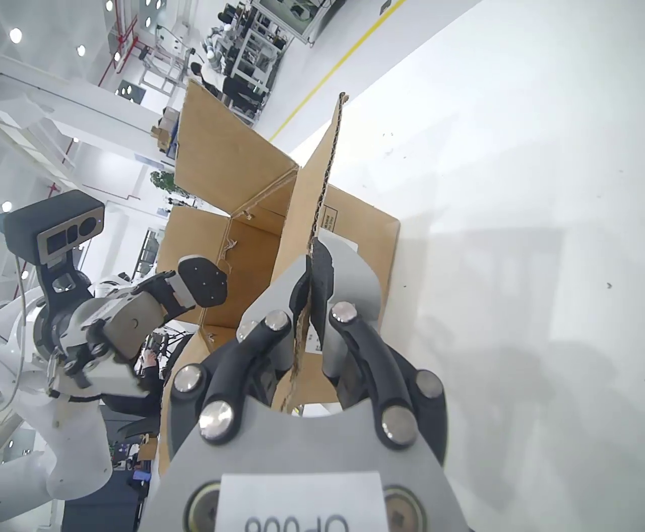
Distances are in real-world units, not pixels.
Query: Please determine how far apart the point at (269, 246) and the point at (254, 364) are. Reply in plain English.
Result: About 36.4 centimetres, straight-line.
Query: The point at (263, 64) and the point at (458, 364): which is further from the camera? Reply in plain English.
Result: It's the point at (263, 64).
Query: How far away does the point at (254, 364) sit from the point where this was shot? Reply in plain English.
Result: It's about 7.3 centimetres away.
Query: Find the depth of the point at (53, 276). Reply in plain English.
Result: I'd say 20.9 centimetres.
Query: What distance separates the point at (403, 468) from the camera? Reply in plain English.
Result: Approximately 5.2 centimetres.
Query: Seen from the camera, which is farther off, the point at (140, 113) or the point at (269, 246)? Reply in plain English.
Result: The point at (140, 113), by depth.
